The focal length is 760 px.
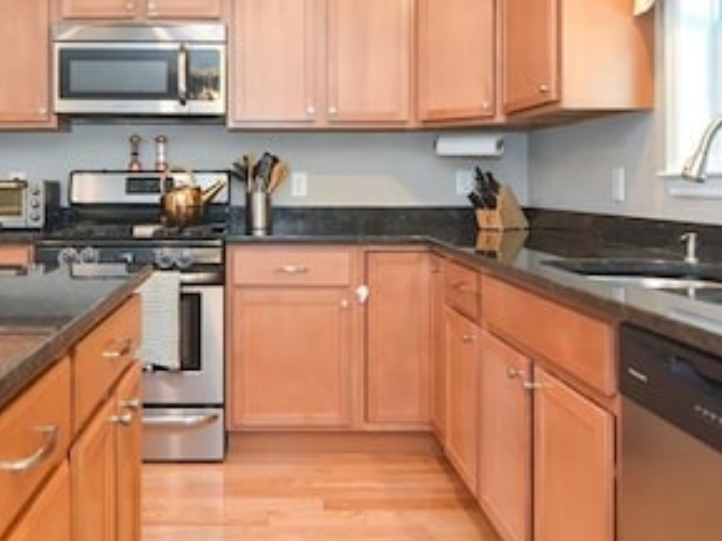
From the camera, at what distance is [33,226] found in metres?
3.26

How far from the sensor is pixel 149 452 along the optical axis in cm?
311

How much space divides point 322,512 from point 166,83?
1877mm

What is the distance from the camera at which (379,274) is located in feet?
10.5

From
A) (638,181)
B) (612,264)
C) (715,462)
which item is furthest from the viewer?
(638,181)

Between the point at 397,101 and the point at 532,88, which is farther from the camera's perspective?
the point at 397,101

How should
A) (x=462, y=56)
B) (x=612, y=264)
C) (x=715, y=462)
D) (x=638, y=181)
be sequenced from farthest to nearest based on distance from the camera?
(x=462, y=56) > (x=638, y=181) > (x=612, y=264) > (x=715, y=462)

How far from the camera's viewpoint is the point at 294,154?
3.74 m

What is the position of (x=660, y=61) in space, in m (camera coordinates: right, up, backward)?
(0.95, 0.68, -2.53)

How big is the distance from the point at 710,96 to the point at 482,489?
1.39m

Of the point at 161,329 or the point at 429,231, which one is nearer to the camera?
the point at 161,329

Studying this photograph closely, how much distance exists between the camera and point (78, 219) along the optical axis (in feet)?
11.6

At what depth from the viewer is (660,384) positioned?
141 centimetres

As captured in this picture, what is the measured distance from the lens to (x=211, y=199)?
3528 mm

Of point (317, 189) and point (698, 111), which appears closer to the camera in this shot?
point (698, 111)

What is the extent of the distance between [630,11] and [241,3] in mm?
1645

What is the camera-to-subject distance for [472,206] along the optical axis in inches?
151

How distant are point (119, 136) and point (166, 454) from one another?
154 cm

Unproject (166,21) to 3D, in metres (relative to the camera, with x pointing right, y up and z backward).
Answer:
(-0.88, 1.13, -3.26)

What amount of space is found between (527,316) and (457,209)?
1.86m

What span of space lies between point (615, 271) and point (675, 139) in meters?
0.58

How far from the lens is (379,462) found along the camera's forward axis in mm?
3262

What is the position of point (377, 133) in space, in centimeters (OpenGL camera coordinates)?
(7, 69, -378)
